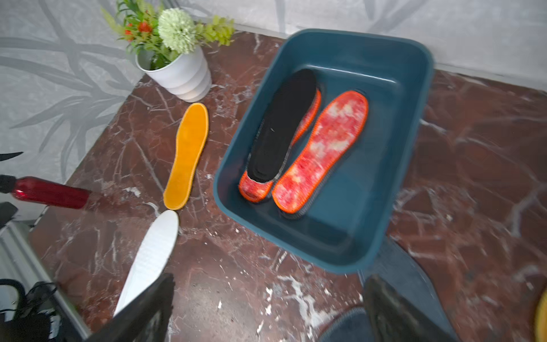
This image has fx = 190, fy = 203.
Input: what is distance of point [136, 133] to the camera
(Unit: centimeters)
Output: Point [136, 133] sits about 49.2 cm away.
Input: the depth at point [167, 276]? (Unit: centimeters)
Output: About 9.1 cm from the camera.
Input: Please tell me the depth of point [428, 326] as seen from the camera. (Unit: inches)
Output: Close to 2.4 in.
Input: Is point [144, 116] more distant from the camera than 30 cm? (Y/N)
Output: Y
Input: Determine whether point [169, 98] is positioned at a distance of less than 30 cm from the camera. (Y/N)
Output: N
